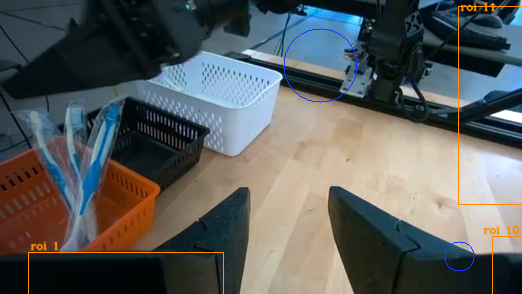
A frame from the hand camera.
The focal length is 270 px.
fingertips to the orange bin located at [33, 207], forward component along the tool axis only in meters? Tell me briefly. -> 0.145 m in the pointing direction.
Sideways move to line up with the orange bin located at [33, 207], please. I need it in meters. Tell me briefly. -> Looks like 0.258 m left.
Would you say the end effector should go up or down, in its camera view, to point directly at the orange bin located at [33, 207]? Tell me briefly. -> Down from the camera's view.
